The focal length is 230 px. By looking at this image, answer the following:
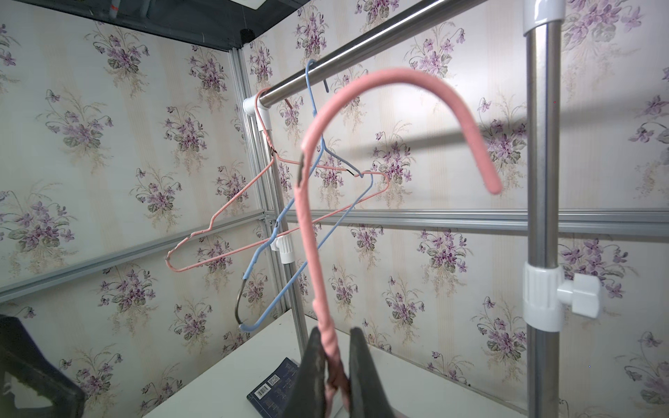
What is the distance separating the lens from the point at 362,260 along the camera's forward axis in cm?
71.8

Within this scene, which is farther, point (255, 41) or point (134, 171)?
point (255, 41)

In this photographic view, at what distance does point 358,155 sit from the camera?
2.149 feet

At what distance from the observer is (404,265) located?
63.0 centimetres

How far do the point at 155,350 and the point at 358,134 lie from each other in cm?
82.2

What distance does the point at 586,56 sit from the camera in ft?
1.180

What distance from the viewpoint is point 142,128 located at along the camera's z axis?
0.653 metres

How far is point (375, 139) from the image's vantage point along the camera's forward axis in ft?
2.011

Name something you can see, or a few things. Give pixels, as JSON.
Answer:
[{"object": "pink coated-wire hanger", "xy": [309, 235]}]

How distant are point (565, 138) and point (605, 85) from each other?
0.260ft

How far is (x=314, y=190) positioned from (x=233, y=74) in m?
0.496

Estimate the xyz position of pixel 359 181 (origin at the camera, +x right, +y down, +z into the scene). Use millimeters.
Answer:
(65, -70, 671)

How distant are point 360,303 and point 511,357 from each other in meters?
0.391

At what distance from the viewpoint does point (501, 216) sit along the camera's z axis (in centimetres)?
43.7

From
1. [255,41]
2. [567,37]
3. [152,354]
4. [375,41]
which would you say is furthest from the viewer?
[255,41]

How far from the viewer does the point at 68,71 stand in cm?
54.9

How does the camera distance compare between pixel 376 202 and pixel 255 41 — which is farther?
pixel 255 41

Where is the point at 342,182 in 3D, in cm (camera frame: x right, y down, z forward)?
(1.8, -7.0, 70.6)
